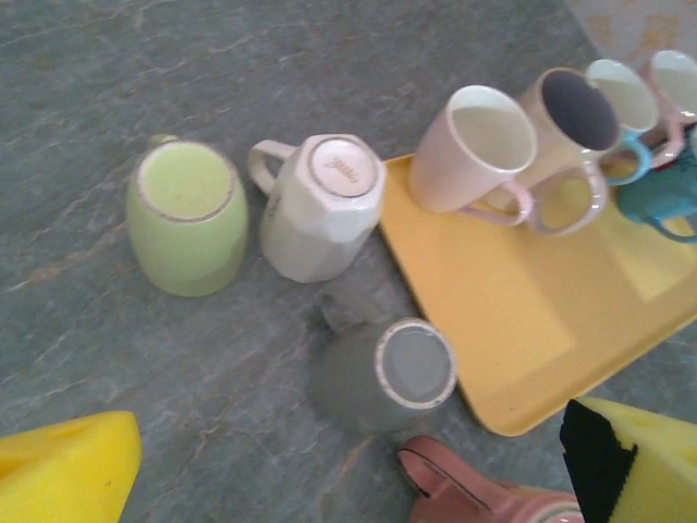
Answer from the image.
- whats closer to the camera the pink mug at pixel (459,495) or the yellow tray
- The pink mug is nearer.
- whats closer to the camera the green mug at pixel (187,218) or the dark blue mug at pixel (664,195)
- The green mug is nearer.
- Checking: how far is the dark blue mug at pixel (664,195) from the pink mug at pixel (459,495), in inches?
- Looks like 15 inches.
